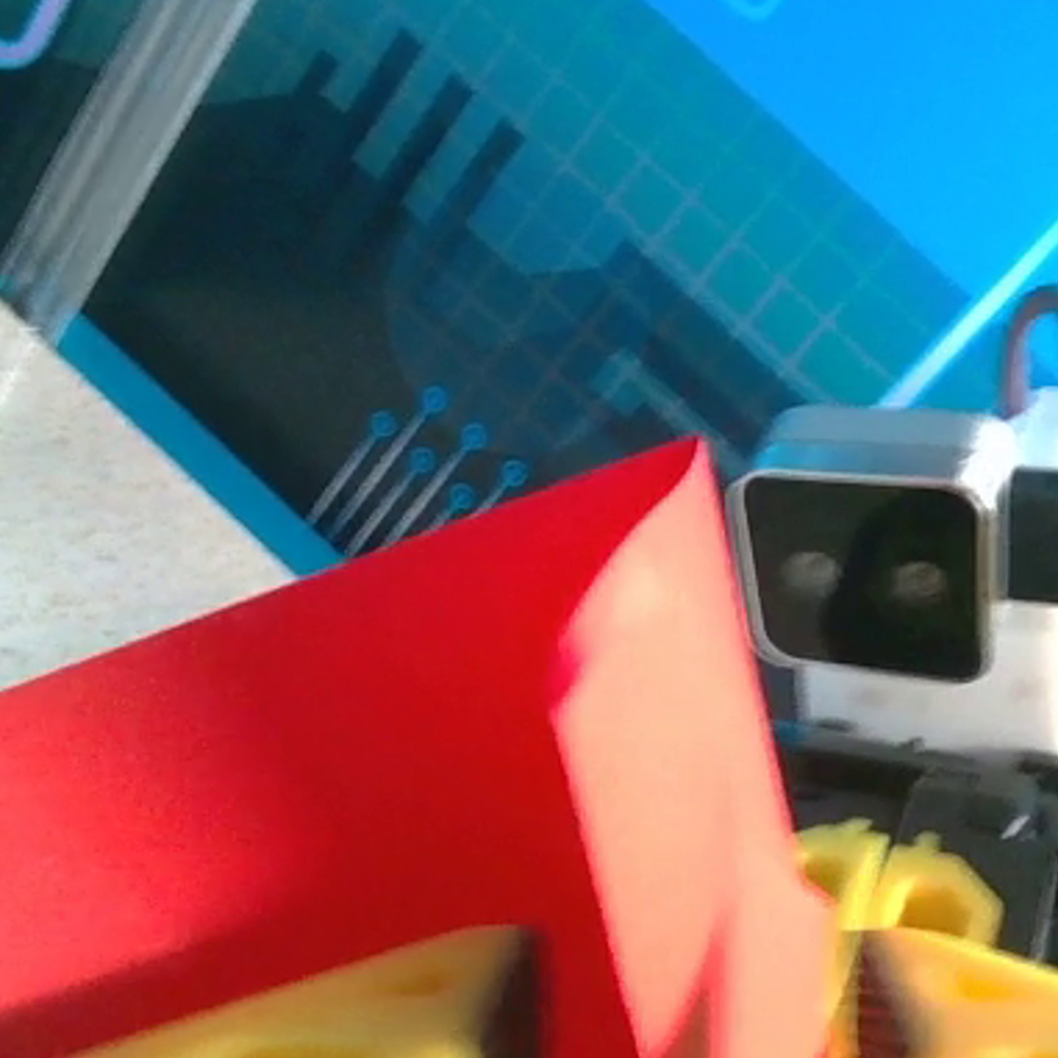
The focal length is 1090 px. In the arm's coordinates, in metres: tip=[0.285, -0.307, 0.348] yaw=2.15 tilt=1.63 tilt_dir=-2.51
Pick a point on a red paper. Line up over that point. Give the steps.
Red paper: pixel (348, 781)
Spot straight below the gripper: (626, 1045)
Error right in the picture: about -0.033 m
Error up in the picture: about 0.004 m
Picture right, in the arm's axes = (cos(yaw), sin(yaw)) = (cos(2.15), sin(2.15)) = (-0.547, 0.837)
Picture up, in the arm's axes = (-sin(yaw), cos(yaw)) = (-0.837, -0.547)
Move = error right * picture right + error up * picture up = -0.033 * (-0.547, 0.837) + 0.004 * (-0.837, -0.547) = (0.015, -0.030) m
Target = tip + move = (0.285, -0.307) + (0.015, -0.030) = (0.300, -0.337) m
Distance to move = sqrt(0.015^2 + (-0.030)^2) = 0.034 m
Lined up already (within 0.02 m)? 0.034 >= 0.02, so no
